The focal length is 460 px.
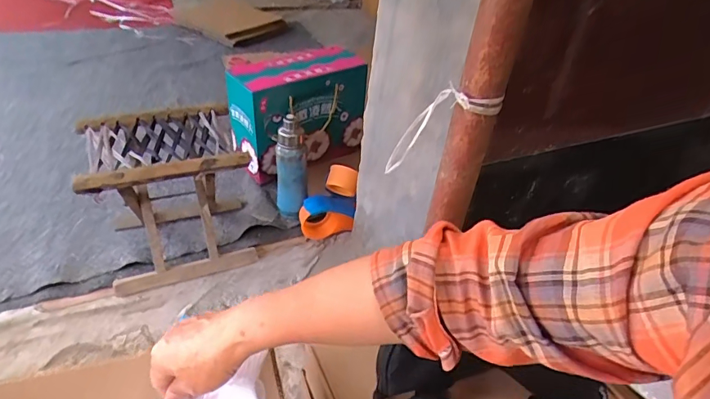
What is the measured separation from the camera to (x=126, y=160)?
811 mm

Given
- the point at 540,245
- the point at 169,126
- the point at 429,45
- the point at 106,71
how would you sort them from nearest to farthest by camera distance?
the point at 540,245, the point at 429,45, the point at 169,126, the point at 106,71

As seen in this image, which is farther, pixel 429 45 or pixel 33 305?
pixel 33 305

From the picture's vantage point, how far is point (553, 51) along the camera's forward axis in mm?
645

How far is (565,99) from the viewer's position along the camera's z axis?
67.2 cm

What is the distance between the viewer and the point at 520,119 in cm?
60.9

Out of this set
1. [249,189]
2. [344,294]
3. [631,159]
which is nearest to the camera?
[344,294]

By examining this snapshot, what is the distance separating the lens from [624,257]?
0.782 feet

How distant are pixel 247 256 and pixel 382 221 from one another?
0.316m

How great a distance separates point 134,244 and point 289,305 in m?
0.760

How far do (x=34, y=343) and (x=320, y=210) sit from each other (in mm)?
590

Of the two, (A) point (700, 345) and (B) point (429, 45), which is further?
(B) point (429, 45)

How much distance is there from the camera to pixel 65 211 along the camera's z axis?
106.8cm

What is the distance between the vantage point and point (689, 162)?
0.885 meters

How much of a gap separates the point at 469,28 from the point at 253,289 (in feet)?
2.210

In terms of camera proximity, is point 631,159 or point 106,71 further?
point 106,71

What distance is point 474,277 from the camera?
314 mm

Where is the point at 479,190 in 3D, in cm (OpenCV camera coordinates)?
(18.1, -1.2, 66.6)

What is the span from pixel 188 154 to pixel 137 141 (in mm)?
109

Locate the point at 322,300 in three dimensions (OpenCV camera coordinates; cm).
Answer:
(-2.6, 8.2, 37.4)

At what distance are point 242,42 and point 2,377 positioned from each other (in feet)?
5.349

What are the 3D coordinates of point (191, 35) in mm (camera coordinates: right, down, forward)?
(-723, -727, 2030)

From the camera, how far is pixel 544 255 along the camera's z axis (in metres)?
0.285
